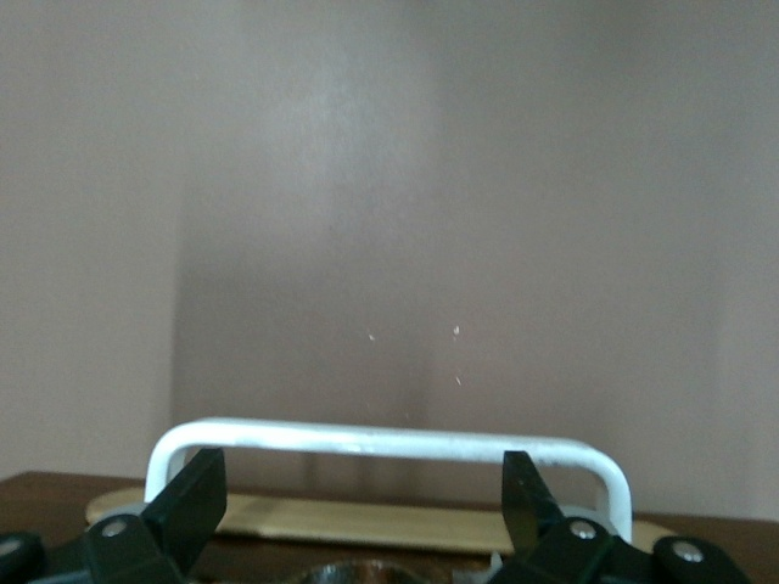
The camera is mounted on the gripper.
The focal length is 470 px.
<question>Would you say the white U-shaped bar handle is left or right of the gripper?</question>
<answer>left</answer>
